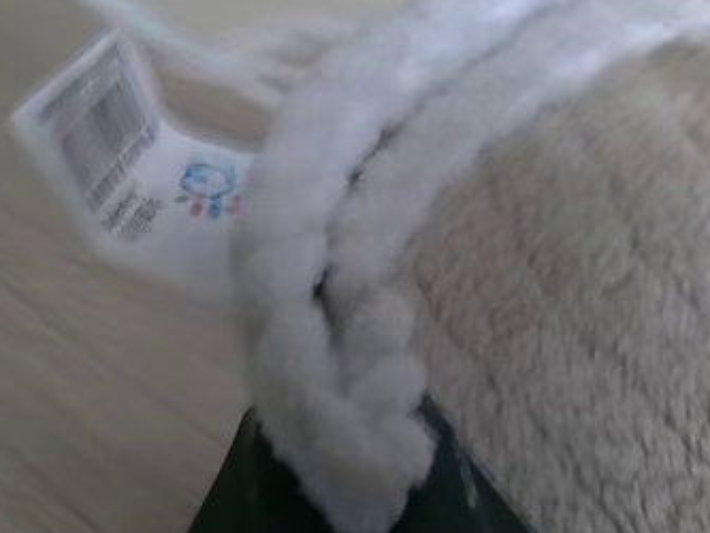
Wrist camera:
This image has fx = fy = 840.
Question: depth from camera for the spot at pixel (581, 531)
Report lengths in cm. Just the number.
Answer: 8.5

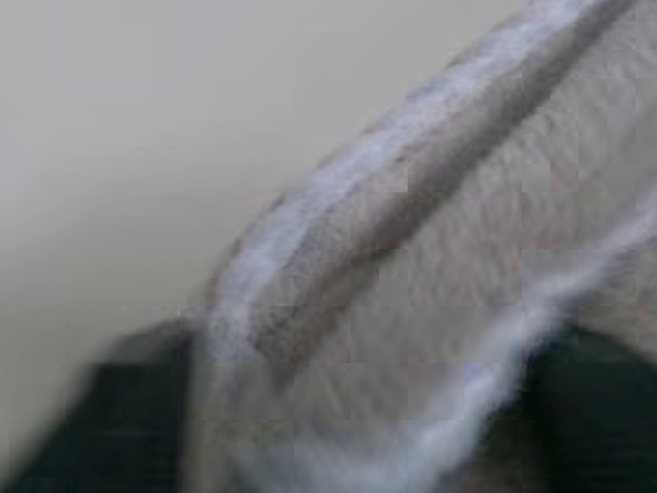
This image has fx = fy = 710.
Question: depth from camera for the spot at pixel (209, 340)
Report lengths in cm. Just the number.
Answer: 9.9

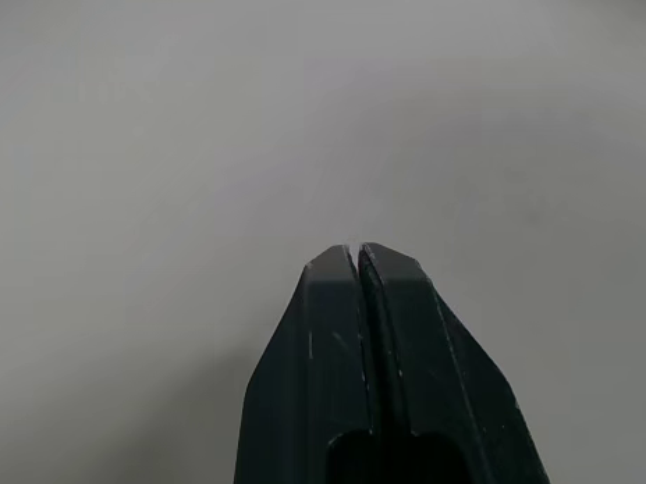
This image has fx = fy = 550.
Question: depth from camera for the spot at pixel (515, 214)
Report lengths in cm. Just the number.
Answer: 13.8

